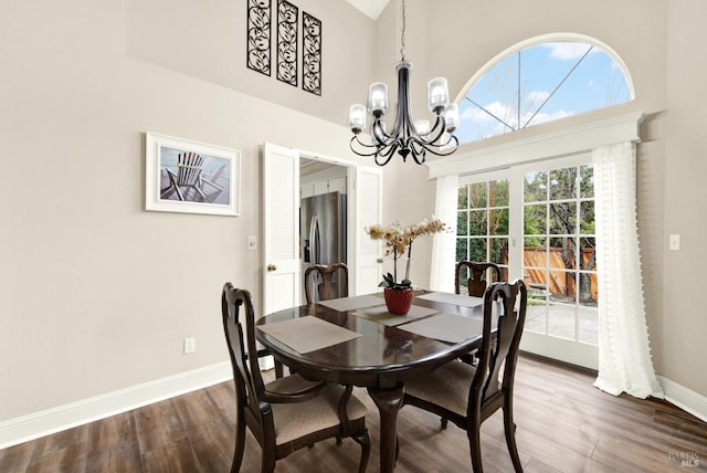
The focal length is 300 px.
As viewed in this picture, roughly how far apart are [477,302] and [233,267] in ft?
6.79

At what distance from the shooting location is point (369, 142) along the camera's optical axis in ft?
13.0

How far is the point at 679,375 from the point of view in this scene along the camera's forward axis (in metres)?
2.16

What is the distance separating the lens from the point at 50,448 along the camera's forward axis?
5.77 ft

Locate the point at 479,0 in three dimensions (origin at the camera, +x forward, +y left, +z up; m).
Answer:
(3.45, -1.46, 2.73)

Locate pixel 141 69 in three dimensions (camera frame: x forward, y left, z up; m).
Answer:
(2.22, 1.58, 1.25)

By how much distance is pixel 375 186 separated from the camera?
3865 mm

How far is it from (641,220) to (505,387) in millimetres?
1964

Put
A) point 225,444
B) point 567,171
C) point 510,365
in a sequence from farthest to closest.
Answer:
point 567,171
point 225,444
point 510,365

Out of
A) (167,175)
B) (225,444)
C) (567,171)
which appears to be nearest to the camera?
(225,444)

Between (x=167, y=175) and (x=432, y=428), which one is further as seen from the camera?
(x=167, y=175)

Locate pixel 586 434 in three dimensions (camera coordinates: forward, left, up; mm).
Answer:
(1837, -1434, -1223)

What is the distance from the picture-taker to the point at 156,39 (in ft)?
7.94

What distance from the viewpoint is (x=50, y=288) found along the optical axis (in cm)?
193

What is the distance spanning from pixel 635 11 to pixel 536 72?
81cm

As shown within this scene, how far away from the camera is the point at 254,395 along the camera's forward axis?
1165 millimetres

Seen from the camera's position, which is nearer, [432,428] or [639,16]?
[432,428]

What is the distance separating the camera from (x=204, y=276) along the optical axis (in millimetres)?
2541

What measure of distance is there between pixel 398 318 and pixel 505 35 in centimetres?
339

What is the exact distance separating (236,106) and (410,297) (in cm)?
228

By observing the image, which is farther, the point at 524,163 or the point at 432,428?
the point at 524,163

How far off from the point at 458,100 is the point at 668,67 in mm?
1845

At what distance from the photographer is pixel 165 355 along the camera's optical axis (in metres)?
2.34
